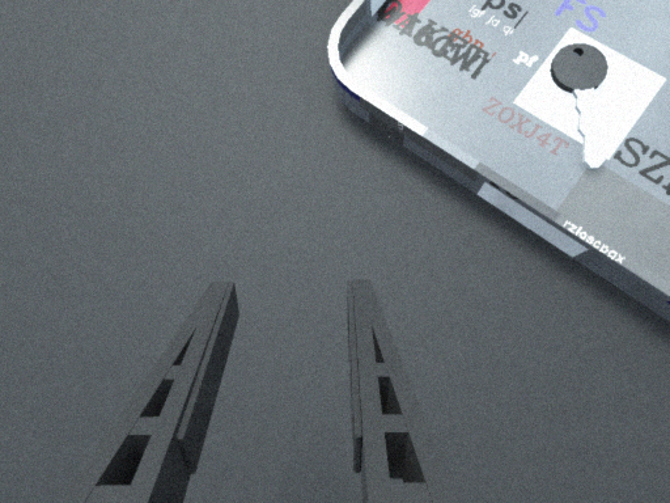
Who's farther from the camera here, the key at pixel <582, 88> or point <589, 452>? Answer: key at pixel <582, 88>
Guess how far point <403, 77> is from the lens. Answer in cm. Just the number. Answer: 18.5
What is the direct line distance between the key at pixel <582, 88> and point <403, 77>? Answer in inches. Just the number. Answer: 2.8
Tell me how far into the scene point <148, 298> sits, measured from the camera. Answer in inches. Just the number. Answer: 7.0
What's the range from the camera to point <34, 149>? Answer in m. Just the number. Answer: 0.197
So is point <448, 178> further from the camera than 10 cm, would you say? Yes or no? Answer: yes
